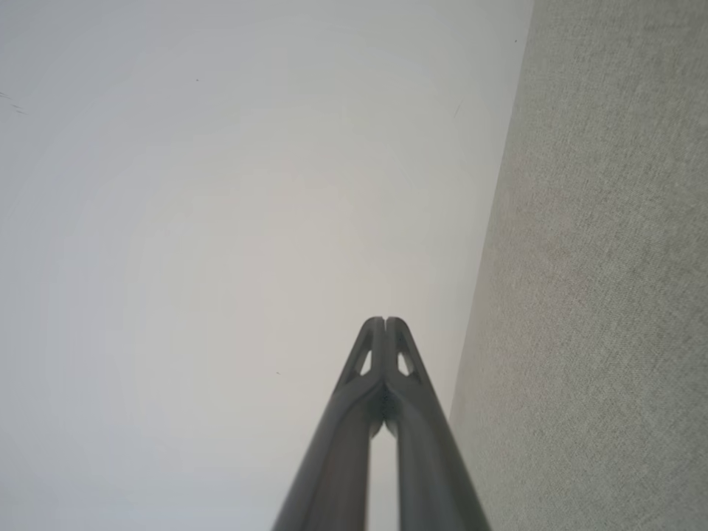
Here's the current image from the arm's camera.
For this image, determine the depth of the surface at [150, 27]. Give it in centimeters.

44.7cm

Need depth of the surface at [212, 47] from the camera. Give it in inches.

18.4in

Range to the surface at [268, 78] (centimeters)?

48.5cm

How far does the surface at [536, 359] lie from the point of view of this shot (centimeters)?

24.9cm

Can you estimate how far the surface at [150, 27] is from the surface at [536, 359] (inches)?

21.7in

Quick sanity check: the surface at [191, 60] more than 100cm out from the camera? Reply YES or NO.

NO

